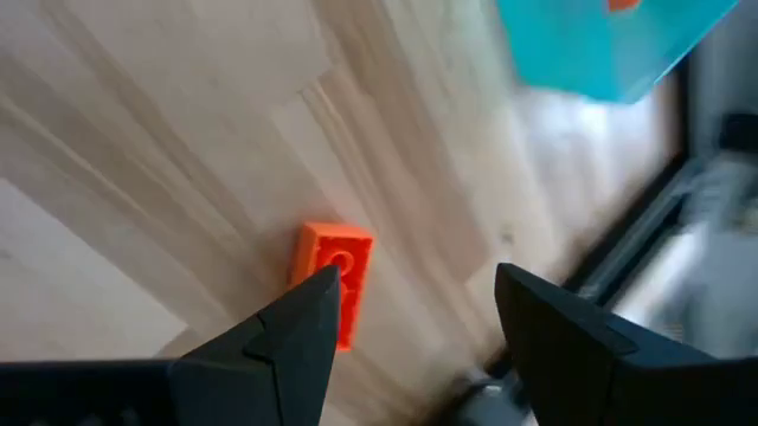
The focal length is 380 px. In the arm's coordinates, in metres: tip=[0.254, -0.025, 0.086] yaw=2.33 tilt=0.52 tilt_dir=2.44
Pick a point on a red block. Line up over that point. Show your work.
Red block: at (353, 263)
Spot straight below the gripper: (305, 197)
Offset right in the picture ~ 0.016 m
Offset up in the picture ~ -0.031 m
Picture right, in the arm's axes = (cos(yaw), sin(yaw)) = (cos(2.33), sin(2.33)) = (-0.688, 0.725)
Picture up, in the arm's axes = (-sin(yaw), cos(yaw)) = (-0.725, -0.688)
Move = offset right * picture right + offset up * picture up = 0.016 * (-0.688, 0.725) + (-0.031) * (-0.725, -0.688) = (0.011, 0.033) m
Goal = tip + move = (0.254, -0.025) + (0.011, 0.033) = (0.265, 0.008) m
Length of the move = sqrt(0.011**2 + 0.033**2) = 0.035 m
Lined up to begin with (within 0.02 m)? 0.035 >= 0.02, so no
